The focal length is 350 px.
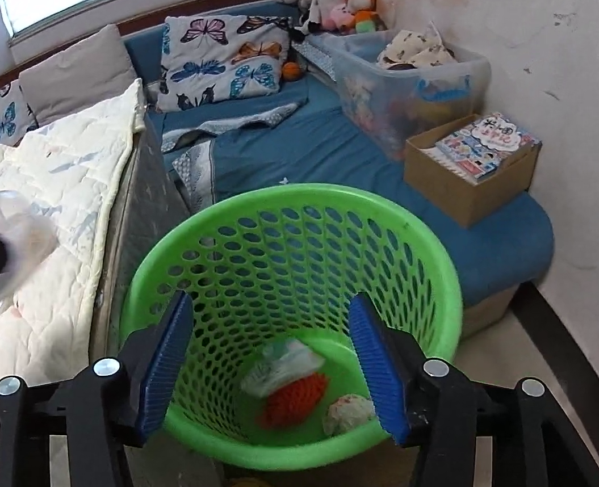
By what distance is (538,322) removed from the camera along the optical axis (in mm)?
763

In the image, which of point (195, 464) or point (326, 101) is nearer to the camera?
point (195, 464)

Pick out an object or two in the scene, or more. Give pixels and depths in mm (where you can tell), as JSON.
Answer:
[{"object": "crumpled plastic bag", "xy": [282, 364]}, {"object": "orange spiky ball", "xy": [296, 398], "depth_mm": 399}, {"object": "small wad", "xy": [347, 412], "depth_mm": 361}]

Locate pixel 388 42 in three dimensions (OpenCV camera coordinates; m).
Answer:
(0.299, -0.635, 0.970)

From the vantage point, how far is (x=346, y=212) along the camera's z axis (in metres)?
0.35

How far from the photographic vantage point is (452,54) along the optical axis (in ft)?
2.52

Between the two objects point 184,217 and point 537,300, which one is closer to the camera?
point 184,217

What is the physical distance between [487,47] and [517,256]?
508mm

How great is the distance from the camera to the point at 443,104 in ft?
2.40

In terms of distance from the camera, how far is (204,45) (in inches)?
52.01

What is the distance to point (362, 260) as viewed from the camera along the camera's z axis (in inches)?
14.74

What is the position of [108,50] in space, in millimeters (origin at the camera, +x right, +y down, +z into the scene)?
(-863, -865, 1240)

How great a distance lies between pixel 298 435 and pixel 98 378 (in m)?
0.38

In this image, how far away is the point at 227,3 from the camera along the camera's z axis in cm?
156.2

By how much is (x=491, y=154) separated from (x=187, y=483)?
0.77 meters

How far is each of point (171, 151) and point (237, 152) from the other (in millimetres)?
278

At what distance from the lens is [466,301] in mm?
639

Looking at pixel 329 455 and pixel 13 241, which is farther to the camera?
pixel 329 455
